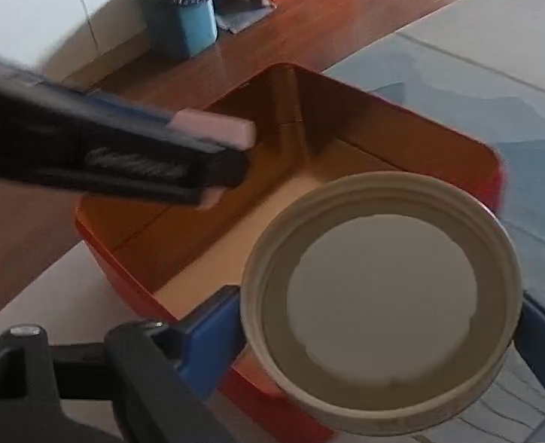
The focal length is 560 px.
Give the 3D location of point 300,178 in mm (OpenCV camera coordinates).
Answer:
(20, -30, 394)

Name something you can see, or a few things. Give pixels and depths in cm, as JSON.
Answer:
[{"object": "round tan lid", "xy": [381, 304], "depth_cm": 12.0}]

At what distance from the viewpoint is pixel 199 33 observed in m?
1.896

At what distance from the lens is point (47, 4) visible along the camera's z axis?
165.2cm

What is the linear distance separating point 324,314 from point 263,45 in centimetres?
194.3

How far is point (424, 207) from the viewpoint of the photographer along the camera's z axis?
127mm

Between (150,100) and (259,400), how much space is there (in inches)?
67.41

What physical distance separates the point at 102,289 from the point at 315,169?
169 millimetres

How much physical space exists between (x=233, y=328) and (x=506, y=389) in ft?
0.656

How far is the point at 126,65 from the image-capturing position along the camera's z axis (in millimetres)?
2006

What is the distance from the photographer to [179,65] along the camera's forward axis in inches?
76.80

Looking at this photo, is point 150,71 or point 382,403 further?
point 150,71

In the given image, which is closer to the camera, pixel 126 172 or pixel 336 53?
pixel 126 172

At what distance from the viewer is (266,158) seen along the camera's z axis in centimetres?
38.0

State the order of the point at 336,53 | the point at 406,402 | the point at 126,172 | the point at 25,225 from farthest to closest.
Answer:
the point at 336,53
the point at 25,225
the point at 126,172
the point at 406,402

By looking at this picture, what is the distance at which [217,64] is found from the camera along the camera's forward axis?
1.919 metres

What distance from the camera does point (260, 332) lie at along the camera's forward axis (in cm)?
11.9

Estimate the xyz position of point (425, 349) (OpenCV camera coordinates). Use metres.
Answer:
(0.031, 0.027, 0.113)
